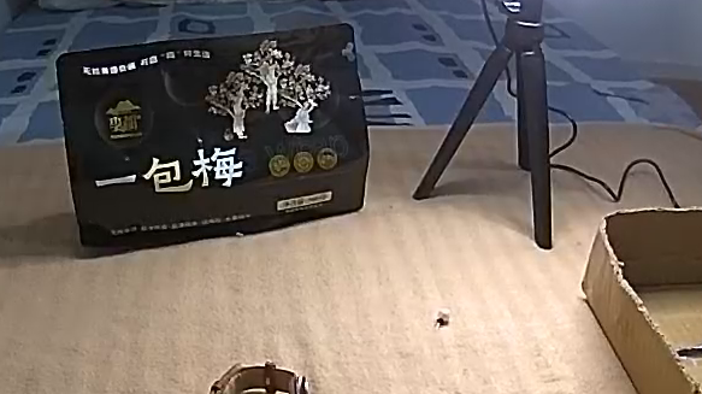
The camera sees the tripod at 518,47 at a depth of 56 cm.
The width across the black snack bag at 217,134 works out to 15 cm.
End to end, the black snack bag at 217,134 spans about 24 cm.
From the viewpoint of this photo, the black snack bag at 217,134 is 57 cm away.
Measured from the camera, the brown watch at 251,378 is 44 cm away.
